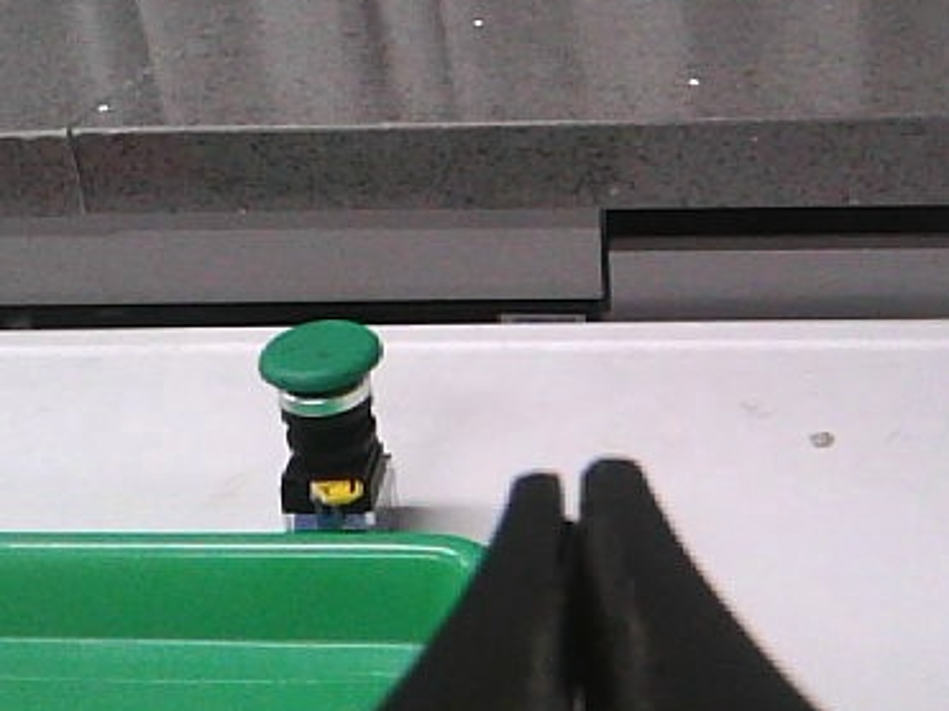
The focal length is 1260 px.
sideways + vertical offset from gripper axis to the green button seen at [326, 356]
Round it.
0.08 m left, 0.11 m down
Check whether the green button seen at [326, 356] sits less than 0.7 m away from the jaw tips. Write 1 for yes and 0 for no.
1
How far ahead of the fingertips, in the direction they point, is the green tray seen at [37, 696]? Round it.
roughly 0.20 m
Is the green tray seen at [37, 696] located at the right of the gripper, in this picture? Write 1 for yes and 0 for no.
0
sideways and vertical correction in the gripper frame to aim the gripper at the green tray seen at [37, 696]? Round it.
0.16 m left, 0.19 m down
